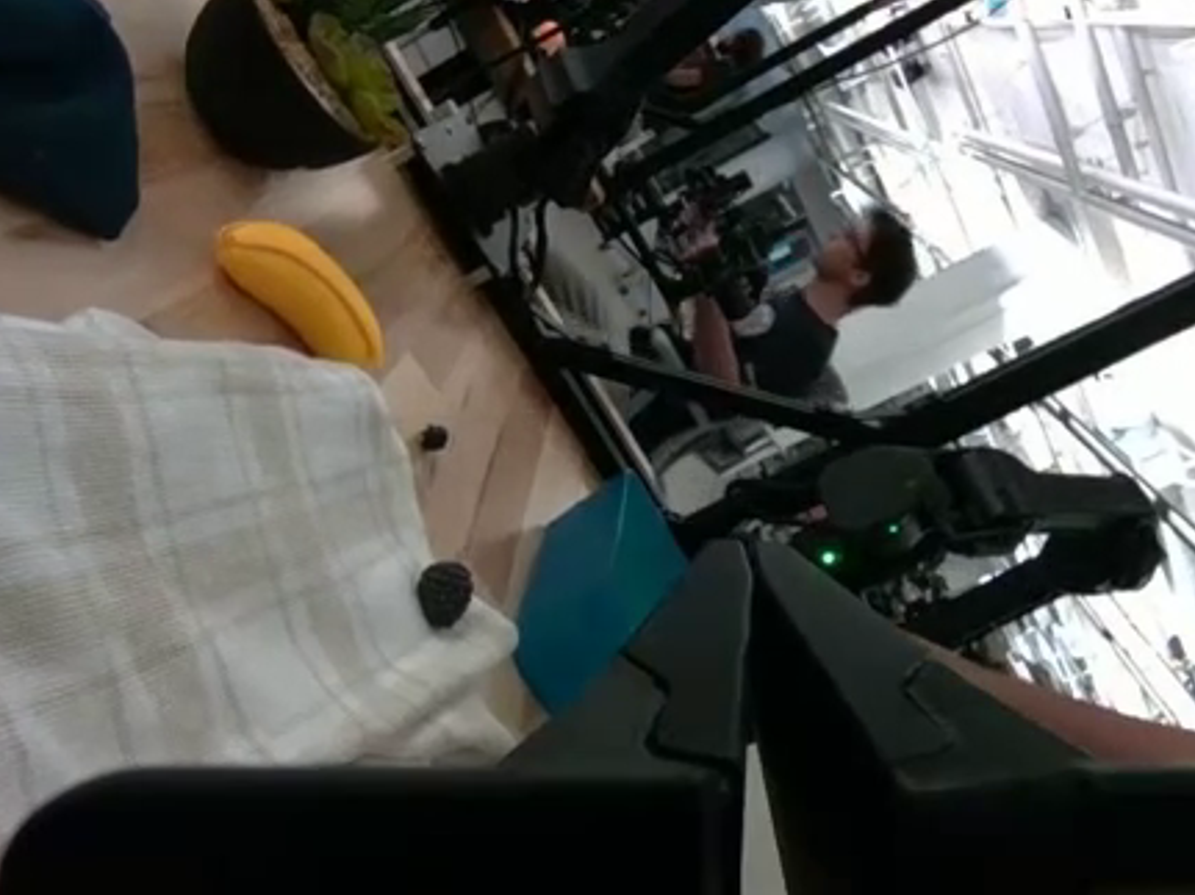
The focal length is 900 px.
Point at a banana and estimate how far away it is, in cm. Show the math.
Position in the image: (281, 270)
Endpoints: (232, 225), (382, 357)
Apparent size = sqrt((382 - 232)^2 + (357 - 225)^2) = 200 px
Real size: about 8.7 cm
Depth = focal length * real size / apparent size = 900 * 8.7 / 200 = 39.1 cm
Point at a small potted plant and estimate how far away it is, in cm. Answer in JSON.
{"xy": [295, 95], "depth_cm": 43.3}
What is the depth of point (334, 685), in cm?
30.4
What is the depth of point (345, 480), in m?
0.352
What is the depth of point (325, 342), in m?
0.422
